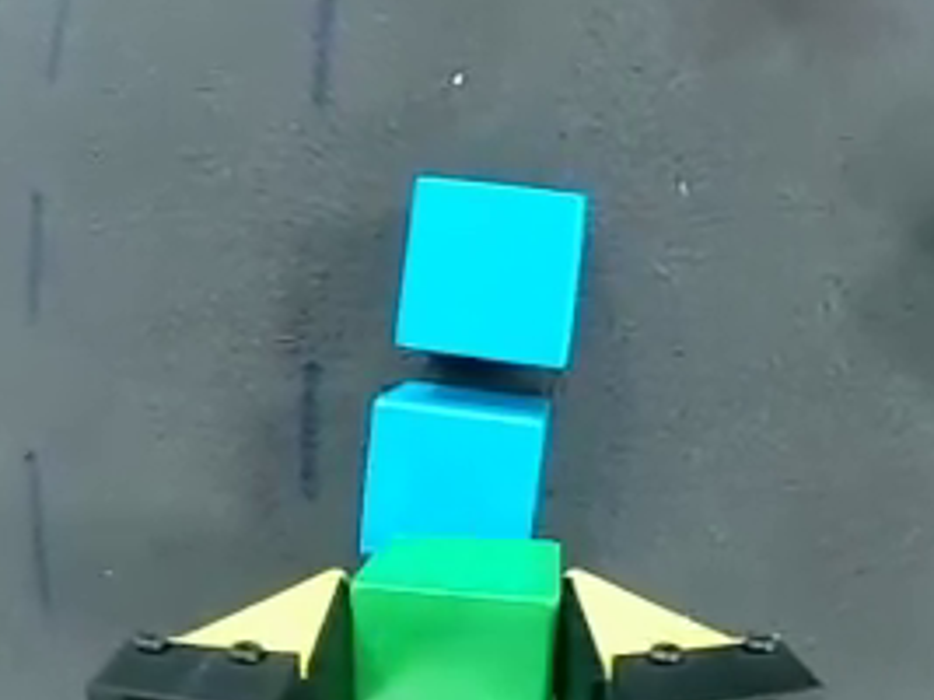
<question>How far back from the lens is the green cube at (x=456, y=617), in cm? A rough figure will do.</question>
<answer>I'd say 9 centimetres.</answer>
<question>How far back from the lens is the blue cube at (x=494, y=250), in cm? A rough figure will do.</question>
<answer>I'd say 12 centimetres.</answer>
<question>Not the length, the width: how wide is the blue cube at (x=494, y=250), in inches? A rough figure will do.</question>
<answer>Best guess: 1 inch.</answer>
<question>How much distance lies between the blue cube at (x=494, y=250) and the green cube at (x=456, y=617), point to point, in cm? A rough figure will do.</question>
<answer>6 centimetres</answer>
